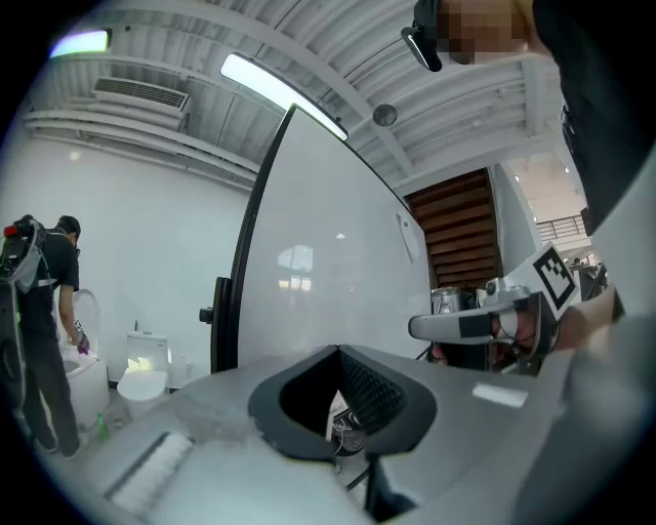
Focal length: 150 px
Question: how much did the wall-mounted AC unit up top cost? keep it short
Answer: Can't tell from the photo

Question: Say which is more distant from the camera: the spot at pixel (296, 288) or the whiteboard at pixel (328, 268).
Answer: The whiteboard at pixel (328, 268)

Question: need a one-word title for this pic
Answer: Restroom

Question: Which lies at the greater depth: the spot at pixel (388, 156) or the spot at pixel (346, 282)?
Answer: The spot at pixel (388, 156)

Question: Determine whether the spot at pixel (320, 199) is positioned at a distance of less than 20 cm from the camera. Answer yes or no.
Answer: No

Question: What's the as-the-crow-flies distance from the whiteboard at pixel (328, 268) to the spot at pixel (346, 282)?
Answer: 7.6 cm

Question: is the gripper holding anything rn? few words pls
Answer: Nothing clearly visible in its grip

